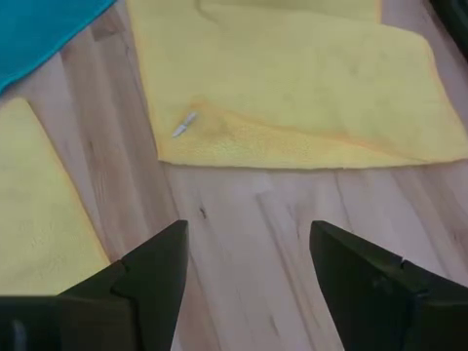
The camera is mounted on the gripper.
Seen from the wrist camera, the yellow towel at pixel x=310, y=88 is offset from the fingertips by 3.3 inches right.
The camera sees the yellow towel at pixel x=310, y=88 at a depth of 12.8 inches.
From the hand camera's perspective, the yellow towel at pixel x=310, y=88 is offset from the gripper centerline by 1.1 inches up.
